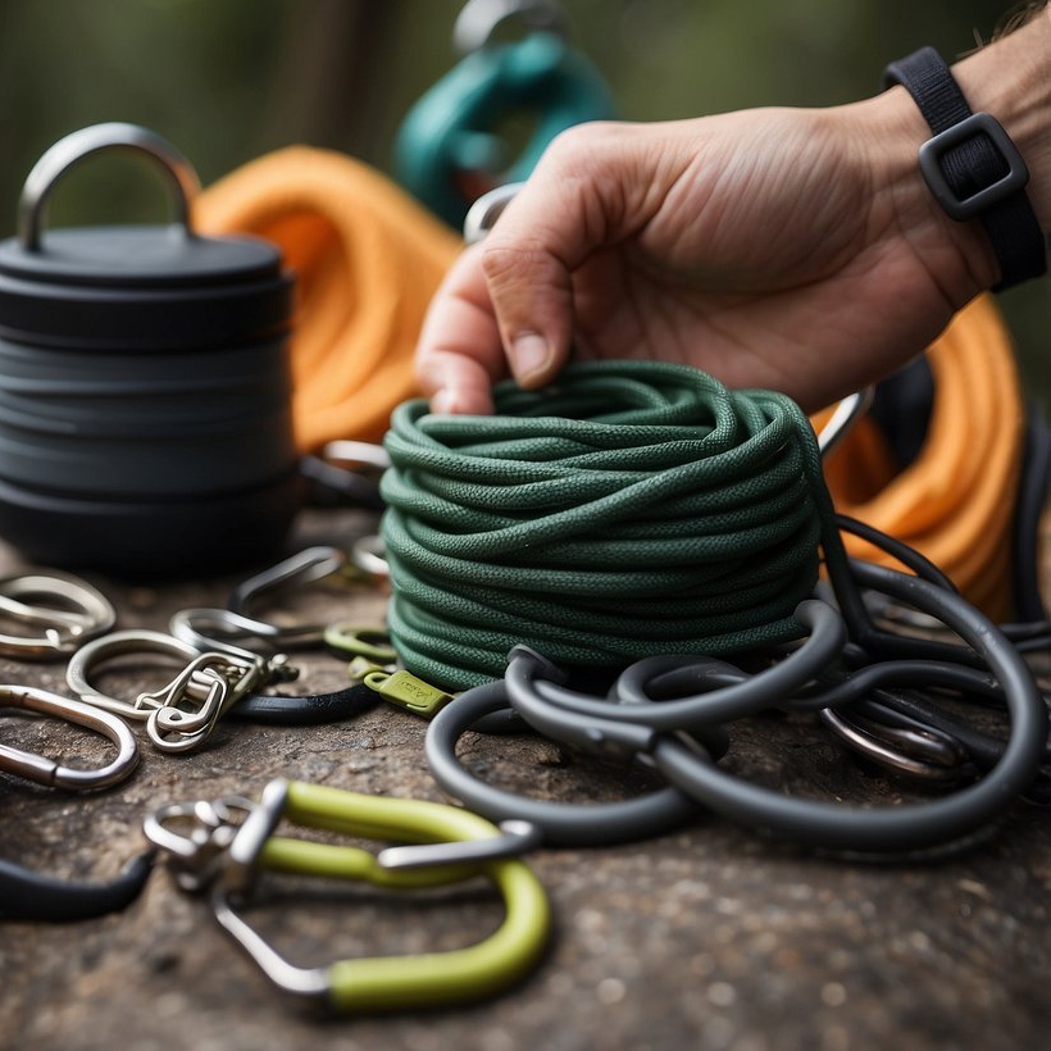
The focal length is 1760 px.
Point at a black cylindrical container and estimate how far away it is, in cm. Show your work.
Location: (132, 385)
Edge pixels: (92, 126), (167, 574)
Apparent size = √((167 - 92)² + (574 - 126)²) = 454 px
Real size ≈ 13.8 cm
Distance from the camera = focal length · real size / apparent size = 1760 · 13.8 / 454 = 53.5 cm
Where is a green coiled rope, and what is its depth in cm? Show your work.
Location: (603, 522)
Edge pixels: (387, 553), (826, 490)
Apparent size = √((826 - 387)² + (553 - 490)²) = 443 px
Real size ≈ 10.4 cm
Distance from the camera = focal length · real size / apparent size = 1760 · 10.4 / 443 = 41.3 cm
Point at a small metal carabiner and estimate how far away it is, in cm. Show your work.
Location: (406, 865)
Edge pixels: (145, 831), (546, 933)
Apparent size = √((546 - 145)² + (933 - 831)²) = 414 px
Real size ≈ 8.3 cm
Distance from the camera = focal length · real size / apparent size = 1760 · 8.3 / 414 = 35.3 cm
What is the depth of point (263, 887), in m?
0.36
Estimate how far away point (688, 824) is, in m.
0.38
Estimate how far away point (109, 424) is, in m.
0.53
